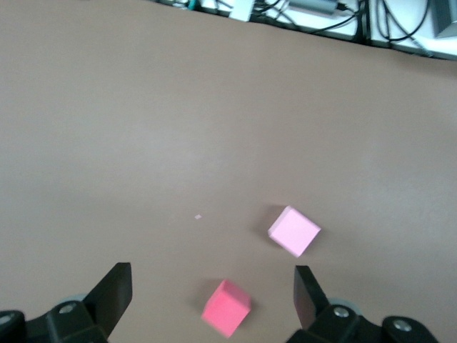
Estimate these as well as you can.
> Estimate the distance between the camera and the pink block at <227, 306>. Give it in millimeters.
approx. 476 mm
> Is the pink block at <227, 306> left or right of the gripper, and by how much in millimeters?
4 mm to the right
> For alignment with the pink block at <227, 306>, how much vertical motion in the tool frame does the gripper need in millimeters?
193 mm down
